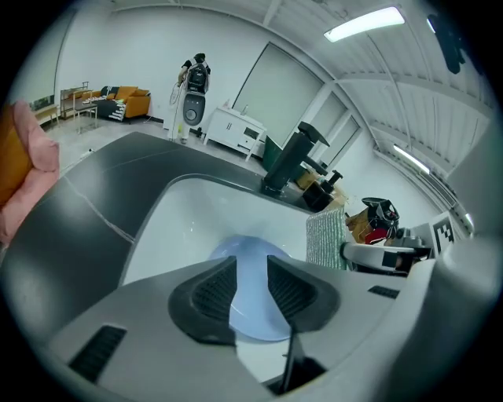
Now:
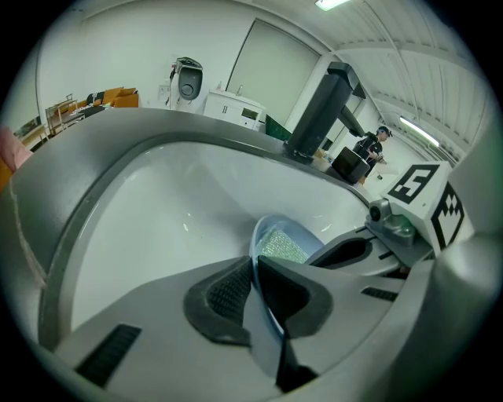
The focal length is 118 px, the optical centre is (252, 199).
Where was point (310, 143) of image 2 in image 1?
[278, 181]
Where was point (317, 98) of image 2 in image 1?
[287, 150]
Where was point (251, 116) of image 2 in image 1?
[252, 135]
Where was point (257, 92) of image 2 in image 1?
[261, 113]
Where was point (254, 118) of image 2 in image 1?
[255, 137]
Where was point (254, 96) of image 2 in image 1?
[258, 117]
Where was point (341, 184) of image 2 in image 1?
[306, 212]
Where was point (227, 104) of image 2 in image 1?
[232, 121]
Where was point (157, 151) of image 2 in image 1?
[177, 184]
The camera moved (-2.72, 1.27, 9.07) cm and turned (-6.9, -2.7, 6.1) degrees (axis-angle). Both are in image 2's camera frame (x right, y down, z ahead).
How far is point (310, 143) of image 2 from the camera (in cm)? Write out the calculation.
Same point in image 1: (278, 181)
Lens distortion: too large to triangulate
Depth ≈ 18.1 cm
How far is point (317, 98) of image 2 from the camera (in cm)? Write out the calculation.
Same point in image 1: (287, 150)
Lens distortion: too large to triangulate
Depth ≈ 14.0 cm
